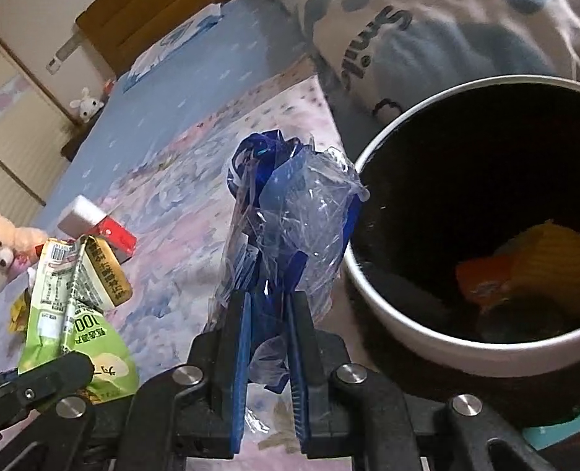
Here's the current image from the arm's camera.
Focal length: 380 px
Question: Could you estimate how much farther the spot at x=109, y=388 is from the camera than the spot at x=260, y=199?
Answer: 5.6 centimeters

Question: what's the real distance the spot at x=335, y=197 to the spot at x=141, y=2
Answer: 243.8 centimeters

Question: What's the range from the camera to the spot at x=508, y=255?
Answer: 27.8 centimeters

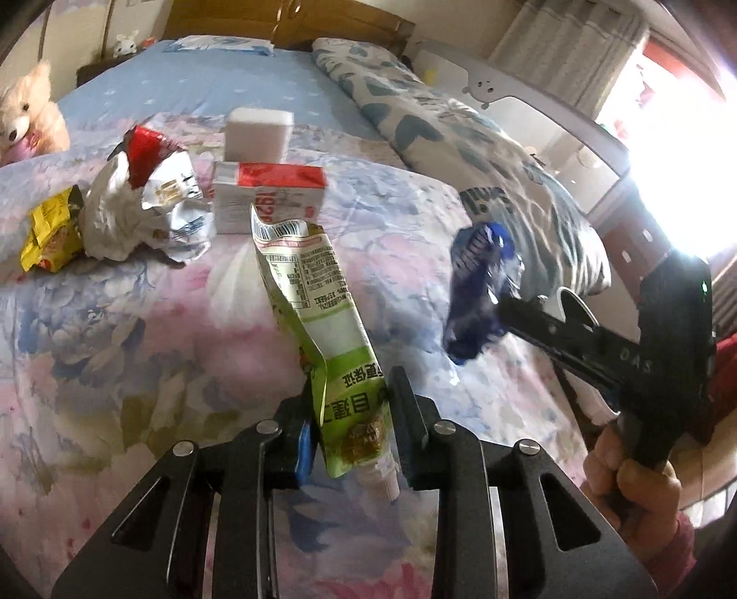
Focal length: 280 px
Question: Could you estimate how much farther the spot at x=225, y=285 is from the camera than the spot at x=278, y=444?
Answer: 9.6 centimeters

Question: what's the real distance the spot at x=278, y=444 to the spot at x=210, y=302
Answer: 11.5 centimeters

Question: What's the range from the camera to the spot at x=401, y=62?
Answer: 151.9 centimeters

